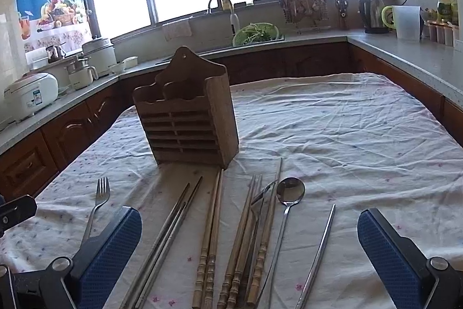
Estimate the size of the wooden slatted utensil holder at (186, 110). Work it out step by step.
Physical size ≈ 18.5 cm
Edge pixels: (174, 53), (193, 162)
Size in pixels = sqrt((193 - 174)^2 + (162 - 53)^2) = 111 px
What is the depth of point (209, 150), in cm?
38.9
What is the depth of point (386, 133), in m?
0.388
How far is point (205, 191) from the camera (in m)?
0.347
